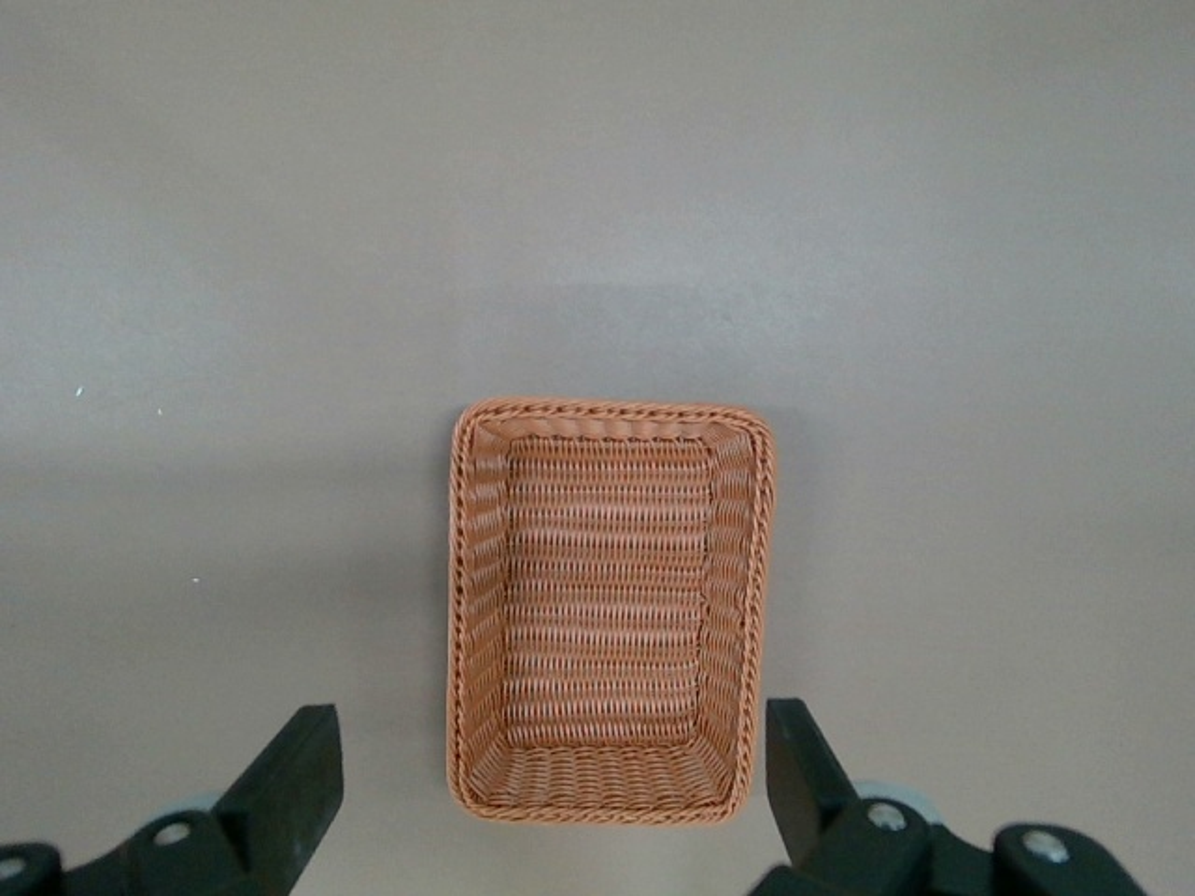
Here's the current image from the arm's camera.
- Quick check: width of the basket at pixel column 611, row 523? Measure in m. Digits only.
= 0.239
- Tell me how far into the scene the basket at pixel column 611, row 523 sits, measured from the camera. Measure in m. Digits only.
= 0.606
